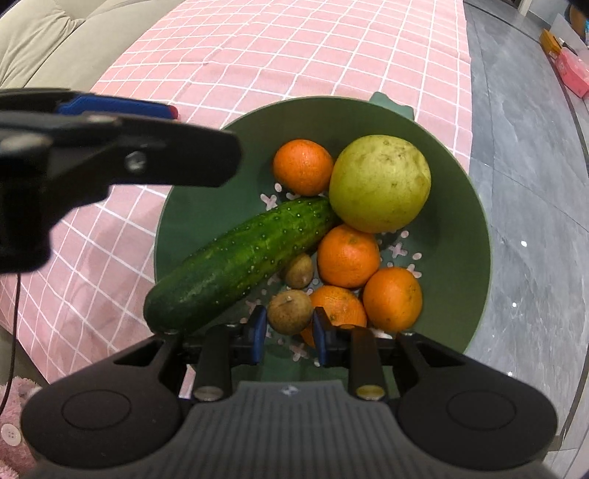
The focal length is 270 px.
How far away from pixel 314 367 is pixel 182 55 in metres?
0.435

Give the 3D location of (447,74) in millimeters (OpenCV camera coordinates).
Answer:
(202, -226, 262)

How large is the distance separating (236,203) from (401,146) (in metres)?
0.126

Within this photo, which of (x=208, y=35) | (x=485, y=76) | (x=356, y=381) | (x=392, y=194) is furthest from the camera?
(x=485, y=76)

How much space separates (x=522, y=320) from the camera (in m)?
0.528

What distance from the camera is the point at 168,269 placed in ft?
0.491

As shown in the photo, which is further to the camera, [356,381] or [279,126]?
[279,126]

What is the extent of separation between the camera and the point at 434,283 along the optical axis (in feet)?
0.565

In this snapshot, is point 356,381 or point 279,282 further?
point 279,282

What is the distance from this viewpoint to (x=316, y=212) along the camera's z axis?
0.187 m

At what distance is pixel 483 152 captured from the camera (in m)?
0.671

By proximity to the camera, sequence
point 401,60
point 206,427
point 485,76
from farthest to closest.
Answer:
point 485,76 → point 401,60 → point 206,427

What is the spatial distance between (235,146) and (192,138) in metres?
0.017

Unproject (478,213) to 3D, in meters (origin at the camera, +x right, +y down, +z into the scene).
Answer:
(0.111, -0.021, 0.135)

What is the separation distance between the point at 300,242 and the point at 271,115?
0.087 meters

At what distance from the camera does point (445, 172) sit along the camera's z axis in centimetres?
15.1

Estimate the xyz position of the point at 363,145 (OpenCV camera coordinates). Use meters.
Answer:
(0.043, -0.061, 0.150)

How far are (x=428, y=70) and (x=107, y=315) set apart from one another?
464mm

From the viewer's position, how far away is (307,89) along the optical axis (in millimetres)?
267

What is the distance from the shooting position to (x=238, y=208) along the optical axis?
211mm

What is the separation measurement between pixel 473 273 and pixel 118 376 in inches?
6.79

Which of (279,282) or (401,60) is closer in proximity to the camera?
(279,282)

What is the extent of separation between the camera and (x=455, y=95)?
251mm
